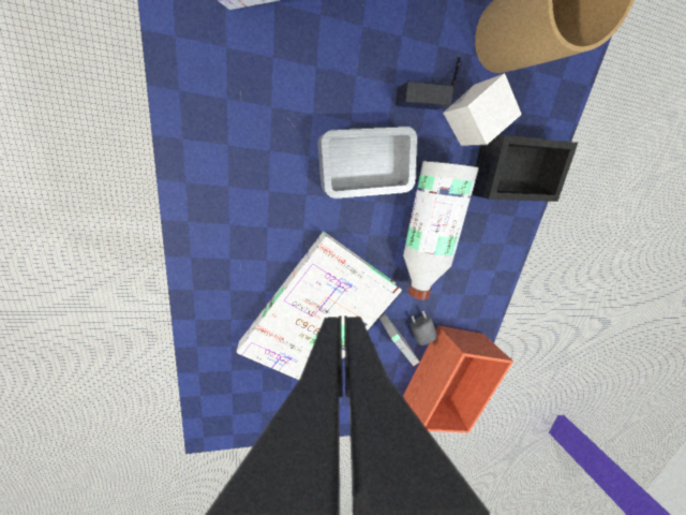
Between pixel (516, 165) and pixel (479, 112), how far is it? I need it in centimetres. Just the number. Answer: 12.3
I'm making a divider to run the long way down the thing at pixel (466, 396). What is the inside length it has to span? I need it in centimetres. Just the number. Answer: 14.9
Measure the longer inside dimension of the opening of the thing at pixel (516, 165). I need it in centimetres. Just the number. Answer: 9.3
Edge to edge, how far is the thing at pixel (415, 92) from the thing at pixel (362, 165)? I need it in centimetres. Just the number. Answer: 2.5
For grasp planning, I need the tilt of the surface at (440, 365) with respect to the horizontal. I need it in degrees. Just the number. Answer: 90
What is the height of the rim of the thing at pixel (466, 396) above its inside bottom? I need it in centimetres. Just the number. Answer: 6.5
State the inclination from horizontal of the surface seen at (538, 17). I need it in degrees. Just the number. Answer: 87
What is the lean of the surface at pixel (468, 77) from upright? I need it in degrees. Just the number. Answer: 90
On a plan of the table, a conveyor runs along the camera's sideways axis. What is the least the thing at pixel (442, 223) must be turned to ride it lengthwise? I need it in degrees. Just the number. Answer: 83
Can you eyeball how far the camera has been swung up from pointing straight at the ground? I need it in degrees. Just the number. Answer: 24
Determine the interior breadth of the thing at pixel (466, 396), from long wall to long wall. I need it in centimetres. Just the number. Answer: 9.2
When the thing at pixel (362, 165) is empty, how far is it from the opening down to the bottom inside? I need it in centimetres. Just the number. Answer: 2.6
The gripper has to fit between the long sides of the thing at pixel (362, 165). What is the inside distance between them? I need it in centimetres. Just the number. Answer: 5.6
